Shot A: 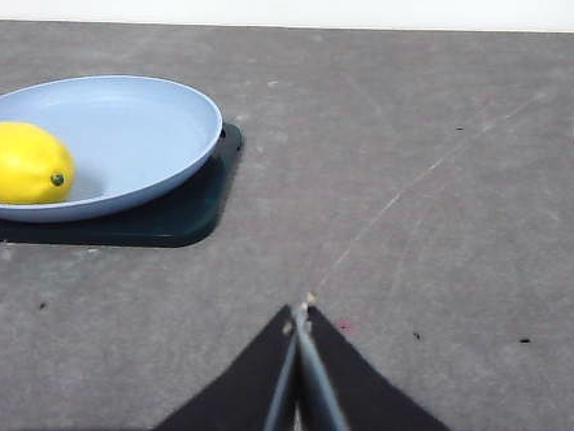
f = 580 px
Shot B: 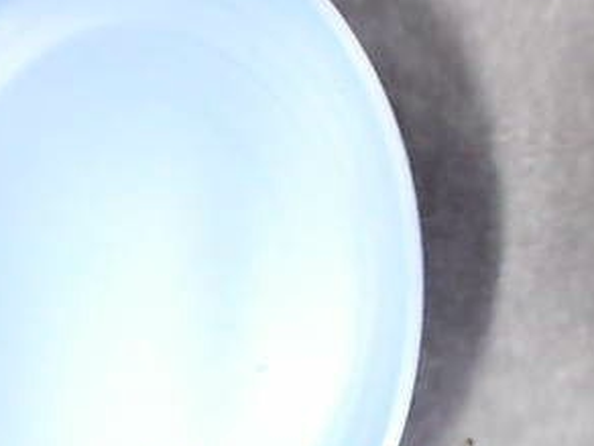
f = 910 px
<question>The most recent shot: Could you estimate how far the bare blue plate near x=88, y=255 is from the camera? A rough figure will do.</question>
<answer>27 centimetres</answer>
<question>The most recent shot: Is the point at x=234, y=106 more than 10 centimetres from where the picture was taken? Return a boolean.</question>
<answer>True</answer>
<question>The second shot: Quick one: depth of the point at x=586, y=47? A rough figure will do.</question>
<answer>21 centimetres</answer>
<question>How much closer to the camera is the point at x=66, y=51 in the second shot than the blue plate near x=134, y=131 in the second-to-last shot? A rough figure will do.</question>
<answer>18 centimetres</answer>
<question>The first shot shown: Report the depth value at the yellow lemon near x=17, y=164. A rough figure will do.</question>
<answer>34 centimetres</answer>
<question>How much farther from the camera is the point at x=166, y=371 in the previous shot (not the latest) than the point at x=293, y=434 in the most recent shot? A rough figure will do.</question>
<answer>5 centimetres</answer>
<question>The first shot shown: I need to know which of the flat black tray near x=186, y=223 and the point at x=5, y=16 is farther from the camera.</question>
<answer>The point at x=5, y=16</answer>
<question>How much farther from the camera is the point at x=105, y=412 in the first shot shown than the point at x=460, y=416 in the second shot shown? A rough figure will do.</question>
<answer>5 centimetres</answer>
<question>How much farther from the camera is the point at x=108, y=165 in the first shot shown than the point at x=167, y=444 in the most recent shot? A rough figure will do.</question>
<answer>17 centimetres</answer>
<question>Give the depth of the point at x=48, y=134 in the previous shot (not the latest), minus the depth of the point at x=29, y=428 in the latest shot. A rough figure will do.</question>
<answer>9 centimetres</answer>
